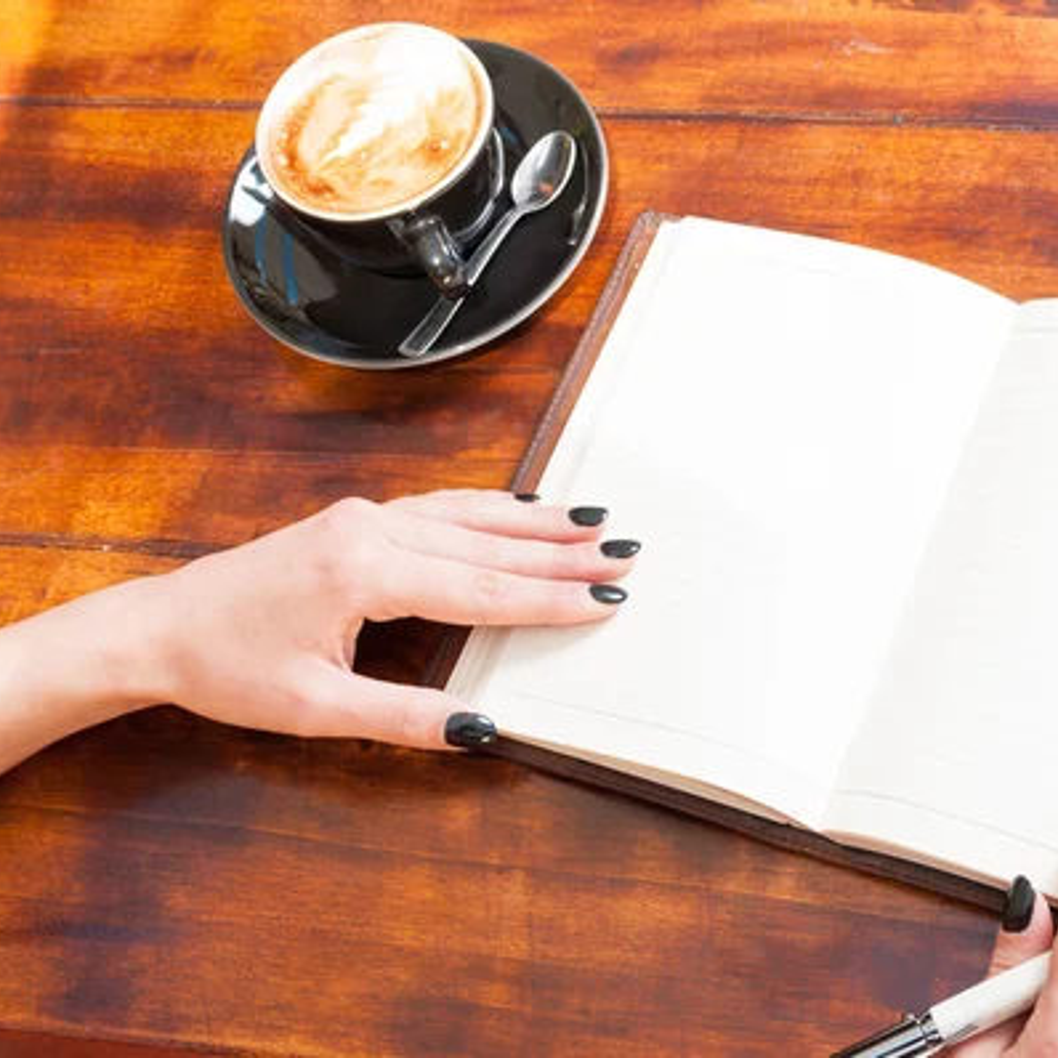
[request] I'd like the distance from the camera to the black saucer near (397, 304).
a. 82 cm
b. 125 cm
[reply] a. 82 cm
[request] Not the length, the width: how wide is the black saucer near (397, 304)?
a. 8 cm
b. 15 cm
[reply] b. 15 cm
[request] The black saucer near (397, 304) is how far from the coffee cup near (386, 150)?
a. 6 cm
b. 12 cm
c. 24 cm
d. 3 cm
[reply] a. 6 cm
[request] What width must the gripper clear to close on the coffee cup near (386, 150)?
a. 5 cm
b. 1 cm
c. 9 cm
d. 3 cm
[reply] c. 9 cm
